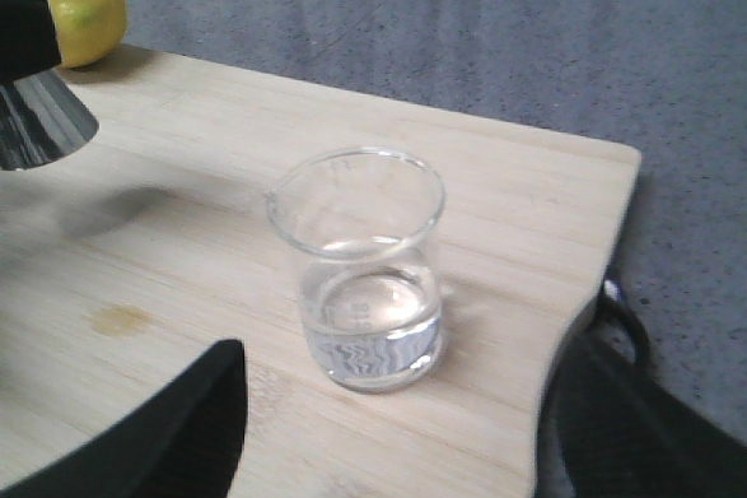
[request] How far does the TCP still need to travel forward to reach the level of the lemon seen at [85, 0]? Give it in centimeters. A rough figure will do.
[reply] 26cm
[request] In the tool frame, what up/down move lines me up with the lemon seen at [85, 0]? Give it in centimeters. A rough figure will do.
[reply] up 6cm
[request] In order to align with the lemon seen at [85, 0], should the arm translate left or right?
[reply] left
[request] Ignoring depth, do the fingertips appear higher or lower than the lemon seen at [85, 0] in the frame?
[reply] lower
